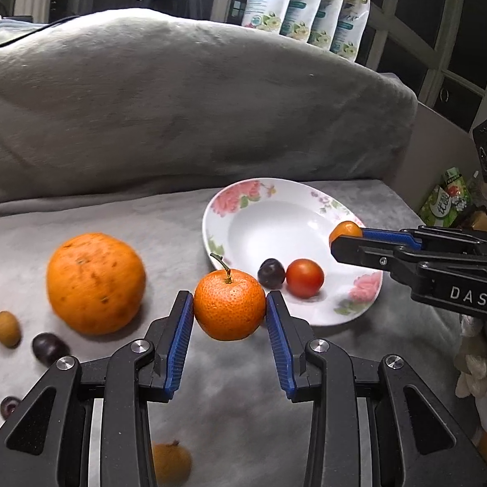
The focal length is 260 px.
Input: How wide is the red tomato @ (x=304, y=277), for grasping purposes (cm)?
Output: That'd be about 3.2 cm.
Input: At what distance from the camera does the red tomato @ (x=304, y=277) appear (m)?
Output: It's 0.196 m away.
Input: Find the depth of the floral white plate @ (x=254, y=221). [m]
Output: I'd say 0.262 m.
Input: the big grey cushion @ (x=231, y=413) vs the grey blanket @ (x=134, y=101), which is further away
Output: I'd go with the grey blanket.
